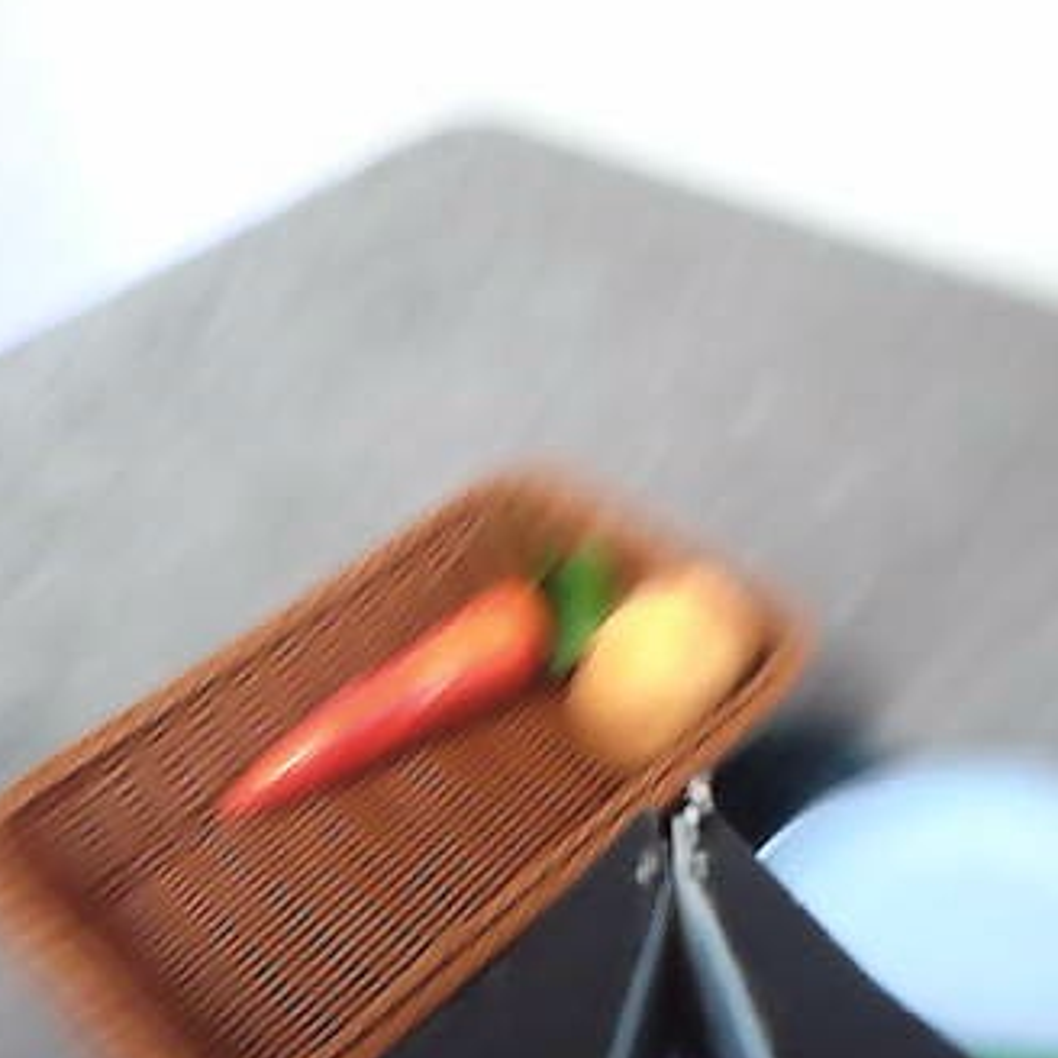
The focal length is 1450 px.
the tan potato at pixel (682,640) width, estimated: 51 millimeters.
